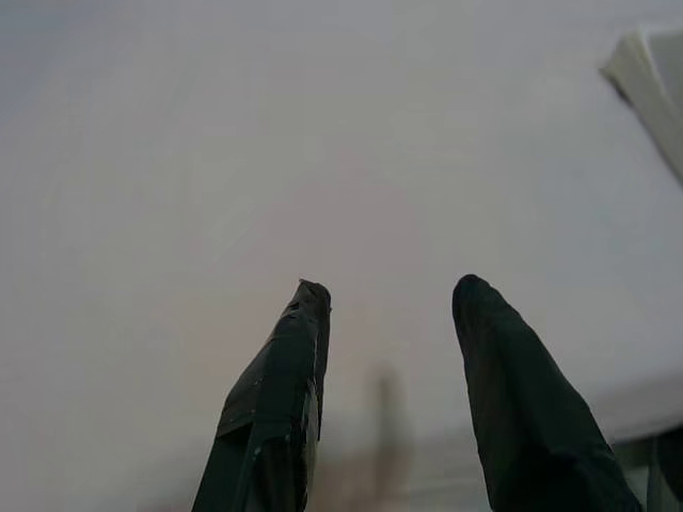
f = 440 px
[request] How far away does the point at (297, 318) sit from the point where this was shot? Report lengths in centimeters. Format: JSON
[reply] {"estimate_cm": 8.5}
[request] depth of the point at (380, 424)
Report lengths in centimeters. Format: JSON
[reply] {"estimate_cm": 20.2}
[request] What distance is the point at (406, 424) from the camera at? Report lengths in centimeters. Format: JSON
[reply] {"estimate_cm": 20.0}
